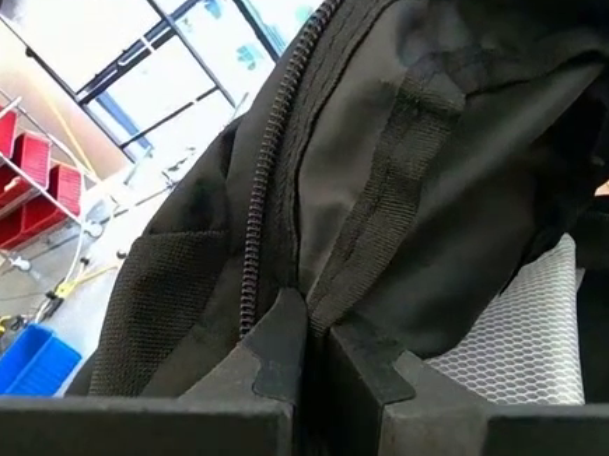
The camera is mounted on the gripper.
Input: What's the range from the camera to point (25, 413), in centimetres?
Output: about 3.2cm
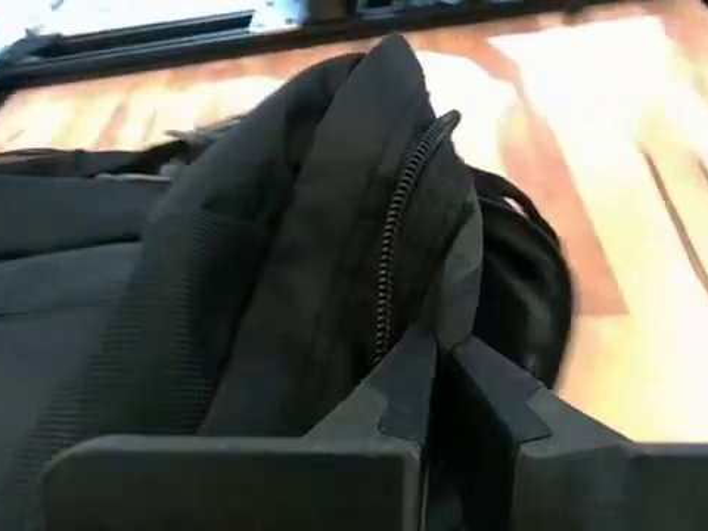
Input: What's the range from the camera to point (416, 289), in centimetres?
Output: about 11.8cm
